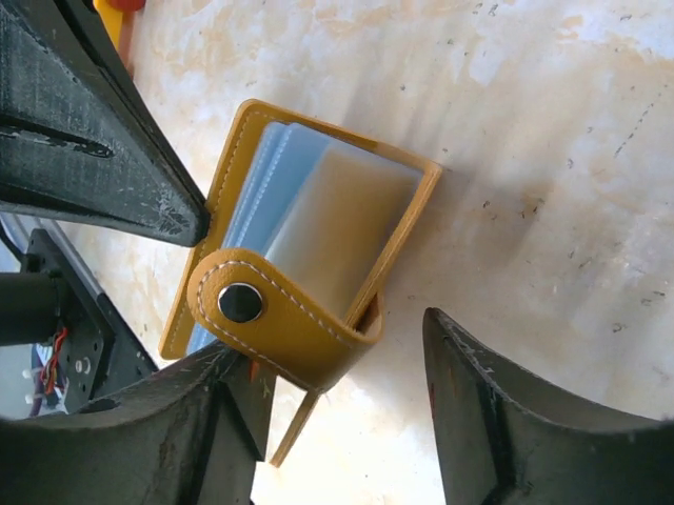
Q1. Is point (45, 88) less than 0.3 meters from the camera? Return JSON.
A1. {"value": true}

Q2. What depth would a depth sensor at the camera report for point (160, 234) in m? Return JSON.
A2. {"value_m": 0.147}

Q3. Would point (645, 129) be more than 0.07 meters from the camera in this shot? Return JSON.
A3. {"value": true}

